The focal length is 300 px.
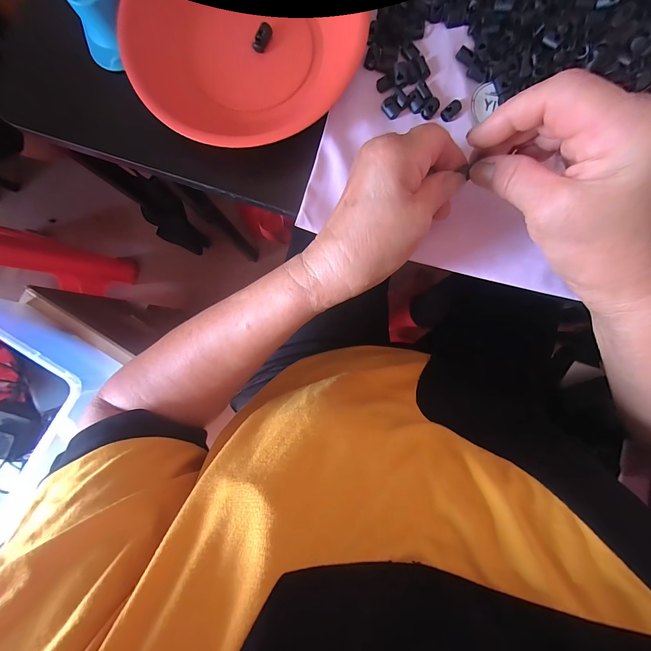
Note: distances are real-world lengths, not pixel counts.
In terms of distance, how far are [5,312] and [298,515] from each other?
1.893 ft

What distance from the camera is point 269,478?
6.07 inches

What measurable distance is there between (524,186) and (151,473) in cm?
27.6

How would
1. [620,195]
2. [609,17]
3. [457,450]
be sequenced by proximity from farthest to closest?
[609,17]
[457,450]
[620,195]

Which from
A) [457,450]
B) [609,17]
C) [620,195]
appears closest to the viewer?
[620,195]

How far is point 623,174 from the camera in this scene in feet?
0.440

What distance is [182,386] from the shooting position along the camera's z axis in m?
0.227

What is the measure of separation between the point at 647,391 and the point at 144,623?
306mm

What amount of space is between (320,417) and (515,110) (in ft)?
0.669

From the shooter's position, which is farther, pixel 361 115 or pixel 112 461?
pixel 361 115

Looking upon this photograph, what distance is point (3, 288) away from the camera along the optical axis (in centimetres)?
97.1

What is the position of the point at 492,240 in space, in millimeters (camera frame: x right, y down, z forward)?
(137, -70, 243)

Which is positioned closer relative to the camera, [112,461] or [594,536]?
[594,536]

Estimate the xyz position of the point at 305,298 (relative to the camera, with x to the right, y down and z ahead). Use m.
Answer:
(-0.013, -0.018, 0.192)

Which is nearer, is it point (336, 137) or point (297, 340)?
point (336, 137)

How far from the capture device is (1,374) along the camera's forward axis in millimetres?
501

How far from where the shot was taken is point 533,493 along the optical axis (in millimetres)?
162

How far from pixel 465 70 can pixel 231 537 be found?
0.365 metres

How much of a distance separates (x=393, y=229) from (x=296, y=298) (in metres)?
0.072

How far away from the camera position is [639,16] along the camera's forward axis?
22.4 cm

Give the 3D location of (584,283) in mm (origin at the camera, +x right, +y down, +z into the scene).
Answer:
(150, -24, 171)

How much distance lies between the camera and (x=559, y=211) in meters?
0.152

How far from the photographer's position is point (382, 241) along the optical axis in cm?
17.3
